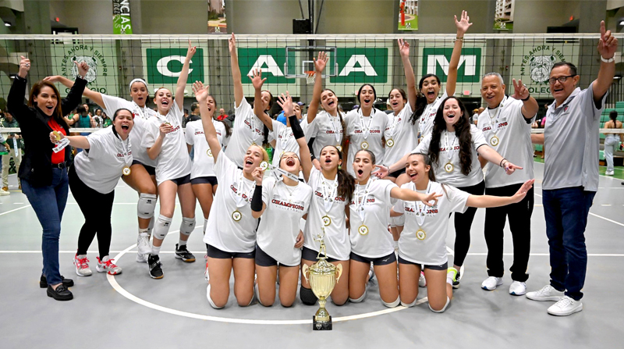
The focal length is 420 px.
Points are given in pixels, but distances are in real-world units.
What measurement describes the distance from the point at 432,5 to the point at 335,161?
1648cm

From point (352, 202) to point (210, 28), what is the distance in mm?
14300

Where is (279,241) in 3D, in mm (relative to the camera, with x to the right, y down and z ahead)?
(-258, 535, 3340)

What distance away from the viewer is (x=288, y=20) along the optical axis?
1756cm

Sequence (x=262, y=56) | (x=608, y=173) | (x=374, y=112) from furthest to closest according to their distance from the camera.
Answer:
(x=262, y=56)
(x=608, y=173)
(x=374, y=112)

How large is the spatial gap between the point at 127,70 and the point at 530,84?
15.0m

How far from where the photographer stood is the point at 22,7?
16.0 m

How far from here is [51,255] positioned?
3.54m

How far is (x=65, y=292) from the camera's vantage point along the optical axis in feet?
11.7

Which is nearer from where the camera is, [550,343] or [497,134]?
[550,343]

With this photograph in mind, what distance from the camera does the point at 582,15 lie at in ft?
53.4

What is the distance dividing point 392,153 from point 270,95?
1467mm

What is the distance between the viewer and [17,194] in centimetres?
874

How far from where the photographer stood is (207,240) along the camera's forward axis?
342 centimetres

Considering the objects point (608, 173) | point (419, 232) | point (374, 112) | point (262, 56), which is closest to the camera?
point (419, 232)

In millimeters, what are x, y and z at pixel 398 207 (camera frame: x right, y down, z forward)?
(738, 278, 3553)

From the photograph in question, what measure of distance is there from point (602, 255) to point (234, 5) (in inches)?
647

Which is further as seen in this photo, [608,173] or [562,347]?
[608,173]

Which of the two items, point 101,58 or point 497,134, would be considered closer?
point 497,134

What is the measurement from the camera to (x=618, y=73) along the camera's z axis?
1739 centimetres

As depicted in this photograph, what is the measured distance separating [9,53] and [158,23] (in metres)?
5.59

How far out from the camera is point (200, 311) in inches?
130

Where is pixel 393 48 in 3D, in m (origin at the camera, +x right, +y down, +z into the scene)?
(2.91, -4.51, 14.92)
